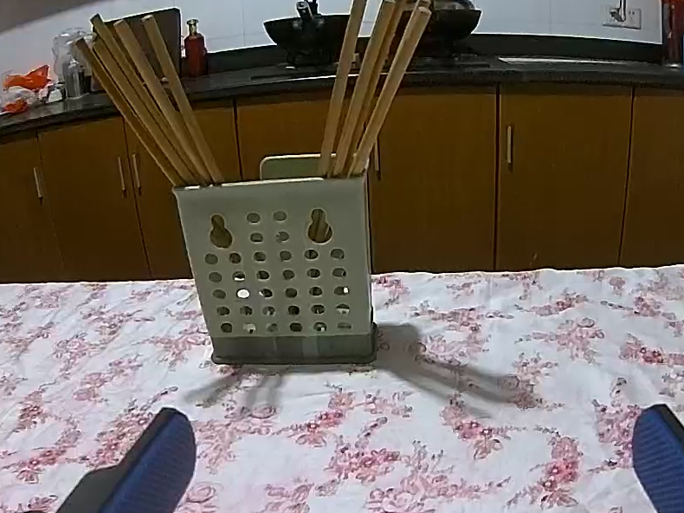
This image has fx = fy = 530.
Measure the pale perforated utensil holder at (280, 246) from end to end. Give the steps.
Real size ~ 15.6 cm
Opposite edges: (269, 158), (279, 362)
Apparent size = sqrt((279 - 269)**2 + (362 - 158)**2) = 204 px
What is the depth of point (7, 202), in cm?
153.2
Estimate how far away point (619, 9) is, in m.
1.85
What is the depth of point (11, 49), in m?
1.82
